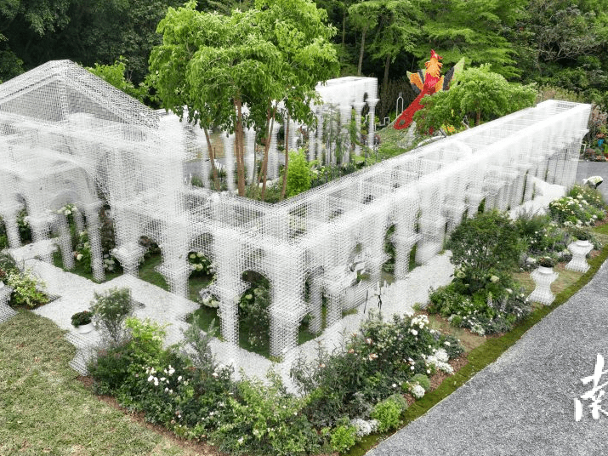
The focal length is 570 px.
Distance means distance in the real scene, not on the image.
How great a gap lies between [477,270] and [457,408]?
4.14 meters

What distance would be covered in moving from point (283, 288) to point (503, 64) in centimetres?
2841

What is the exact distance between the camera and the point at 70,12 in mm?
33414

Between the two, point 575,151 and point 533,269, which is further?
point 575,151

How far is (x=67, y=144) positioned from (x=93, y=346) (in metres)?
5.91

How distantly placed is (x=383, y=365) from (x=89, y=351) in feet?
19.0

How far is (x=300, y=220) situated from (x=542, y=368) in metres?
5.80

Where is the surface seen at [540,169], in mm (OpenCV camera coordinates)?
(8993, -2219, 22001)

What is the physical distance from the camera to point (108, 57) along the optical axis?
3462cm

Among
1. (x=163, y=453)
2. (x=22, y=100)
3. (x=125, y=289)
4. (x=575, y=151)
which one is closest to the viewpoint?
(x=163, y=453)

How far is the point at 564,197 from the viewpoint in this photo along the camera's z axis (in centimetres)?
2042

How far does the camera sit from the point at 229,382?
405 inches

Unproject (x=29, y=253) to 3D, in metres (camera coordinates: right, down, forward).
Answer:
(-7.98, 0.73, 16.48)

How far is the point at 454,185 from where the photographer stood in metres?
15.2

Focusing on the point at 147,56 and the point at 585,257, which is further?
the point at 147,56

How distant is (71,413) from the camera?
10019mm

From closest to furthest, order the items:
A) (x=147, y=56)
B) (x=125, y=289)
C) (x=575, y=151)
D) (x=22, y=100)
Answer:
(x=125, y=289)
(x=22, y=100)
(x=575, y=151)
(x=147, y=56)

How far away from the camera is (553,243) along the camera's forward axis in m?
17.1

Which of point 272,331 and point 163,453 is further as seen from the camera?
point 272,331

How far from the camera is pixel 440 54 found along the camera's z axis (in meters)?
33.2

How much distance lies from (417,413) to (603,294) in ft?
24.5

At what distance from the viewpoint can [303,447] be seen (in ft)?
30.2

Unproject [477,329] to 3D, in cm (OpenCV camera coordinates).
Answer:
(390, 229, 1300)
